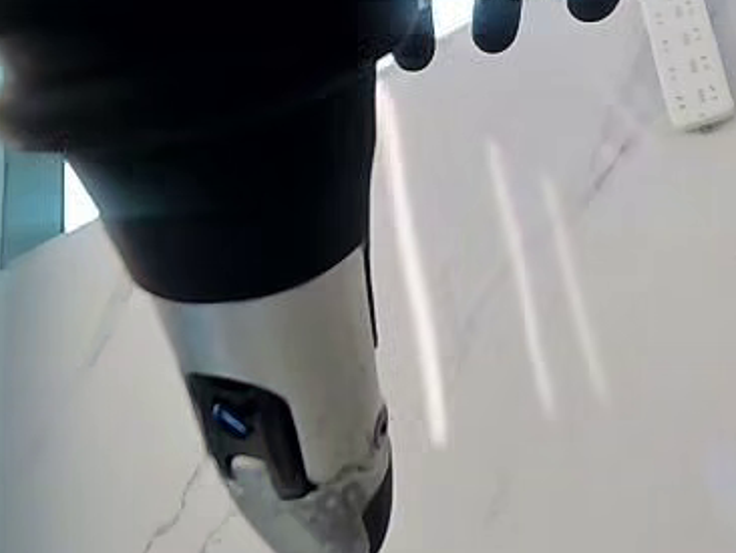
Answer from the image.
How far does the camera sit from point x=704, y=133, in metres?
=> 0.556
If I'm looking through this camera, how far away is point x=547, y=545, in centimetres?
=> 61.6
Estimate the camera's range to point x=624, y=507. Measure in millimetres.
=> 579
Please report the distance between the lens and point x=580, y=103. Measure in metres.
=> 0.620
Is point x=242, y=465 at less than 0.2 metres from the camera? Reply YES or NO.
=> YES
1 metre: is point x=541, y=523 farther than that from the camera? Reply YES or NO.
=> NO
